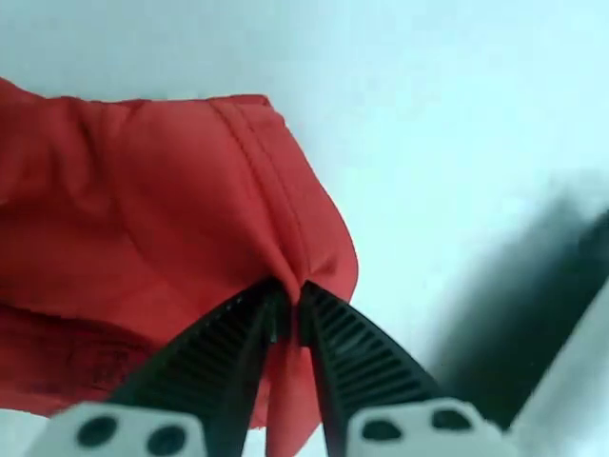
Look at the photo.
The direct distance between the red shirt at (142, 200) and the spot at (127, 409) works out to 3.1 inches.
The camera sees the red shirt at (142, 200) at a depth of 5.5 inches.
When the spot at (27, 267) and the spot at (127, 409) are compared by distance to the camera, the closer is the spot at (127, 409).
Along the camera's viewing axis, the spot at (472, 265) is 7.8 inches out.
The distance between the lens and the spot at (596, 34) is 7.2 inches.
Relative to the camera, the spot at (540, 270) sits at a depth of 8.0 inches.
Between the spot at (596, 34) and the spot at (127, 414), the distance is 8.7 inches.
